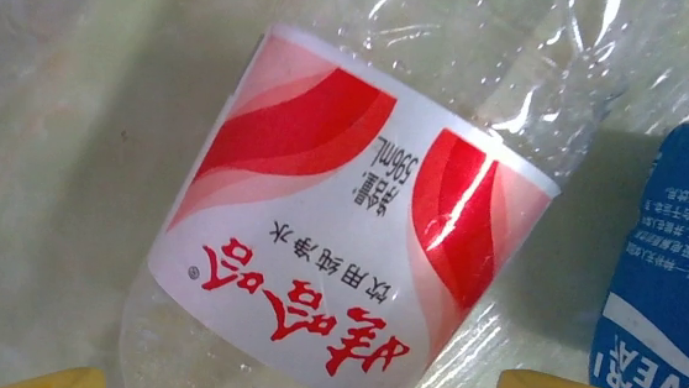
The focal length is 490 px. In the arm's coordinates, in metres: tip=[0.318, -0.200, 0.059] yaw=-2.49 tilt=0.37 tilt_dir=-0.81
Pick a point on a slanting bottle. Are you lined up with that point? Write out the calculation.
Slanting bottle: at (405, 124)
Spot straight below the gripper: (299, 362)
Offset right in the picture ≈ 0.016 m
Offset up in the picture ≈ 0.046 m
Picture right, in the arm's axes = (cos(yaw), sin(yaw)) = (cos(-2.49), sin(-2.49)) = (-0.795, -0.606)
Picture up, in the arm's axes = (-sin(yaw), cos(yaw)) = (0.606, -0.795)
Move = offset right · picture right + offset up · picture up = 0.016 · (-0.795, -0.606) + 0.046 · (0.606, -0.795) = (0.015, -0.046) m
Target = tip + move = (0.318, -0.200) + (0.015, -0.046) = (0.333, -0.246) m
Length of the move = √(0.015² + (-0.046)²) = 0.048 m
Lined up (within 0.02 m)? 0.048 ≥ 0.02, so no
